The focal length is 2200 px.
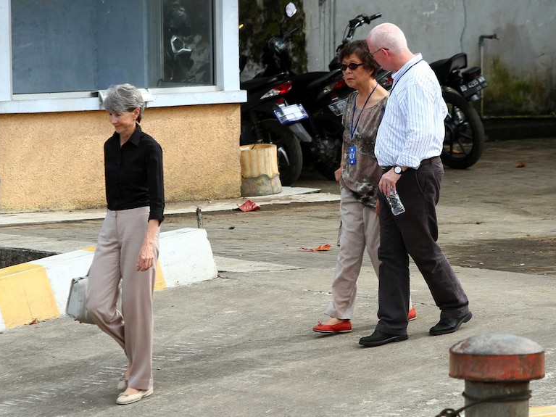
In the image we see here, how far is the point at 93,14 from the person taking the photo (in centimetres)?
2365

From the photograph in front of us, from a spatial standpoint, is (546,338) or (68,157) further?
(68,157)

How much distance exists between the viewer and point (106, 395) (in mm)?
10654

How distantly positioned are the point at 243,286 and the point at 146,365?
14.1ft

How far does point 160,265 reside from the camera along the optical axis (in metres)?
14.8

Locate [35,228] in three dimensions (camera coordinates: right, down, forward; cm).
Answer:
(-217, 18, 1967)

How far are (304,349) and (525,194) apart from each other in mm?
12637

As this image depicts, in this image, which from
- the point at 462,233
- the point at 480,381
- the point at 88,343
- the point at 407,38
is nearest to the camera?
the point at 480,381

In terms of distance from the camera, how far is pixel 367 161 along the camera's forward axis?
11.9 meters

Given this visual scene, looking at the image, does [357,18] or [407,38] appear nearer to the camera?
[357,18]

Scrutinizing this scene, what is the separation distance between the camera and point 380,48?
36.6 feet

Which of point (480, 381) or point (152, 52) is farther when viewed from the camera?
point (152, 52)

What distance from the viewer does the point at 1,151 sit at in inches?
812

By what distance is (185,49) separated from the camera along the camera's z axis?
23247mm

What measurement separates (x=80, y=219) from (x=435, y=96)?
9.92 meters

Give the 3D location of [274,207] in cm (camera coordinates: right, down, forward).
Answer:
(-4, -1, 2261)

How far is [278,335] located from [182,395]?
6.51ft

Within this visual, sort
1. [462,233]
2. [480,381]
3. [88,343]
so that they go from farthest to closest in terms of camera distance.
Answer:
[462,233] → [88,343] → [480,381]

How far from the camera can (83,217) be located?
68.4 feet

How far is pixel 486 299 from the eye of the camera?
13.3 metres

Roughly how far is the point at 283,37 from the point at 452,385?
16403 millimetres

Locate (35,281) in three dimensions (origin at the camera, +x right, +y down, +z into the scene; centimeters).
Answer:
(-151, 45, 1362)

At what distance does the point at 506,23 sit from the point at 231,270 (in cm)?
2026
